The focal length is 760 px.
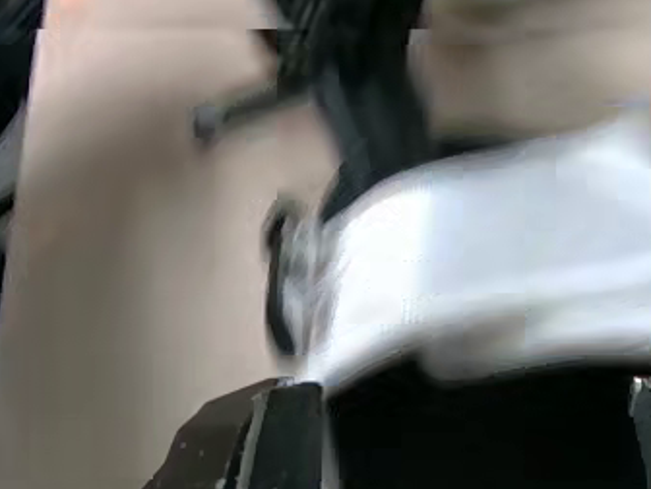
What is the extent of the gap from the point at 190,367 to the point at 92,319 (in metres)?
0.05

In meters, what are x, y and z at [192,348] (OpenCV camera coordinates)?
(-0.040, 0.032, 0.236)

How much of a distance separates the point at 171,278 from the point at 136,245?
1.06 inches

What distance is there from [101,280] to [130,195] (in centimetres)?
4.3

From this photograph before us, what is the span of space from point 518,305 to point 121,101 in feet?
0.90

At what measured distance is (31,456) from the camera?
0.754 ft

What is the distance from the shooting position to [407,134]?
0.698ft

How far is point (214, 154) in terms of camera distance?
30.2cm

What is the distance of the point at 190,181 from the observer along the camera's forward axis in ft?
0.97

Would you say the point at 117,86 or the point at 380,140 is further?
the point at 117,86

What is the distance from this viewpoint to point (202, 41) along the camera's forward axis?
14.31 inches

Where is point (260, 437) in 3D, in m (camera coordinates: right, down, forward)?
(-0.006, 0.019, 0.074)

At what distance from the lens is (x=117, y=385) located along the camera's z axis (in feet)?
0.77

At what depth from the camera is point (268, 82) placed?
1.056 feet

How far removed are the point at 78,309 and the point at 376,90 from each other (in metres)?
0.13

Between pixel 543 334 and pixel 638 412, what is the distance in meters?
0.02

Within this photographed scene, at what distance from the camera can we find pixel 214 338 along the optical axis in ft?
0.77

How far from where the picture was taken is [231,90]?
32.7 centimetres

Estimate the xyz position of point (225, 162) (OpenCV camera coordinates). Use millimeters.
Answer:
(-37, -30, 296)
